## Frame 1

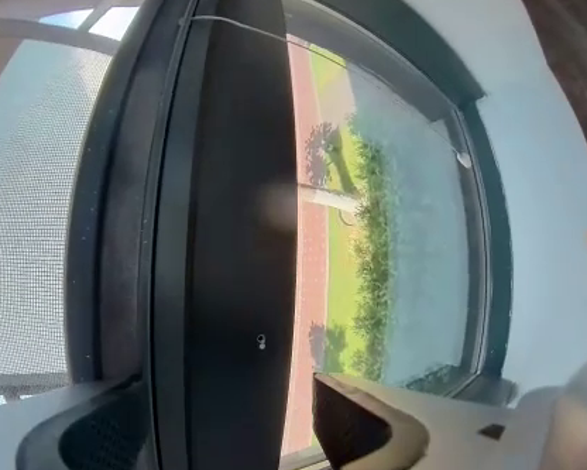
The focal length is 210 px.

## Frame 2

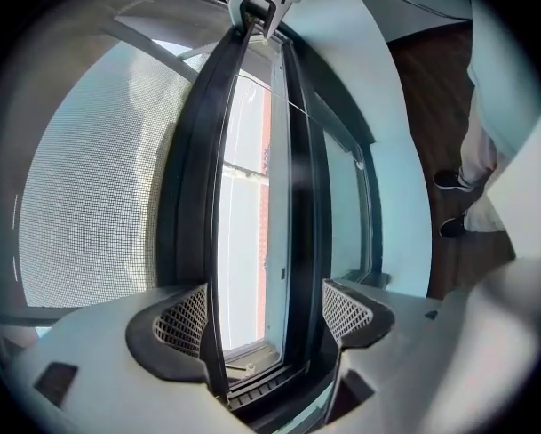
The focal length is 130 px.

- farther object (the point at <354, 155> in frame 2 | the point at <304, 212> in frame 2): The point at <354, 155> in frame 2
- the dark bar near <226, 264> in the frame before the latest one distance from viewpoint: 8.8 cm
